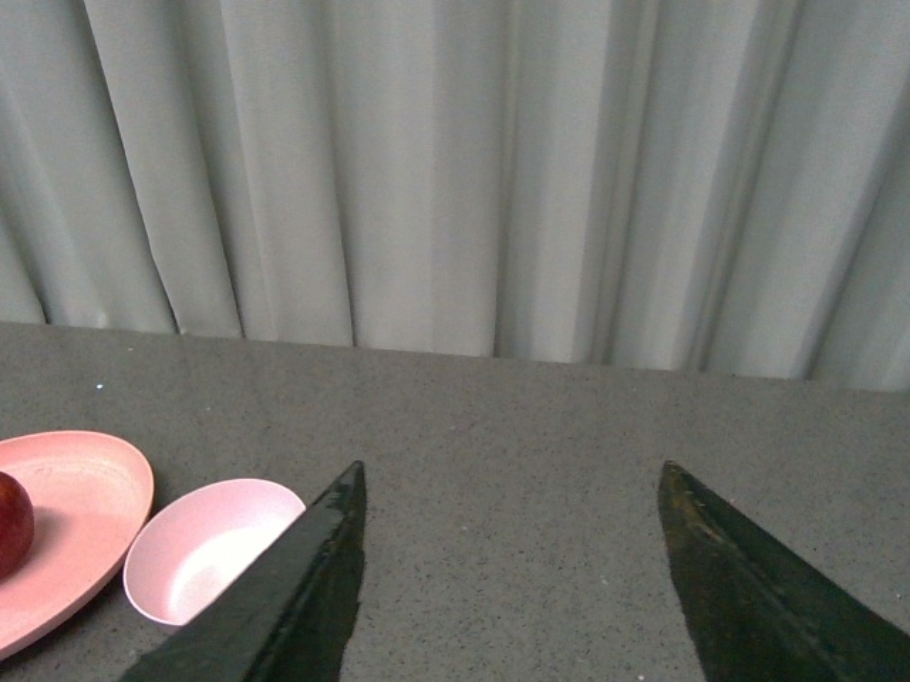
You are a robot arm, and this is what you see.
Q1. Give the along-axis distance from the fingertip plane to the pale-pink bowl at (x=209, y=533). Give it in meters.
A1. 0.229 meters

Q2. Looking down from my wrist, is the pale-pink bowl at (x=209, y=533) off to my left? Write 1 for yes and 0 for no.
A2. 1

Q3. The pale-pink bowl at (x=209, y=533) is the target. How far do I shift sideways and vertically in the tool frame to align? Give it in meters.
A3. left by 0.200 meters, down by 0.274 meters

